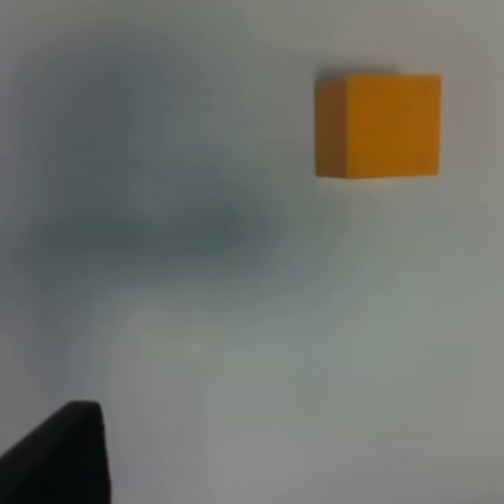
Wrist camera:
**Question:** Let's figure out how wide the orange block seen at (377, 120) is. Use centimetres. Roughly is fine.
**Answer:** approximately 5 cm

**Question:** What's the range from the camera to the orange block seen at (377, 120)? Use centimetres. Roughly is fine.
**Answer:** approximately 27 cm

